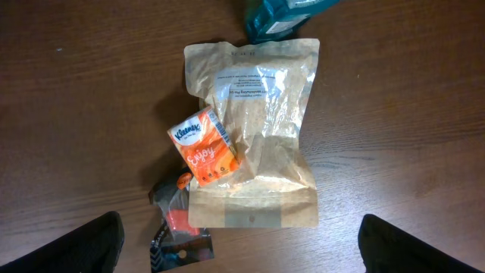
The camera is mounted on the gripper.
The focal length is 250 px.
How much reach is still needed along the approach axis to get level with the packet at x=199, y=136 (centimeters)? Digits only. 16.5
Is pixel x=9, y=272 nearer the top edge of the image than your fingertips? no
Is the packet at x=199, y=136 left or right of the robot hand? left
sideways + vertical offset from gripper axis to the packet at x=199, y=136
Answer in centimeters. 4.4 left, then 3.8 down
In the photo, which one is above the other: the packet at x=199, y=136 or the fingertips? the packet at x=199, y=136
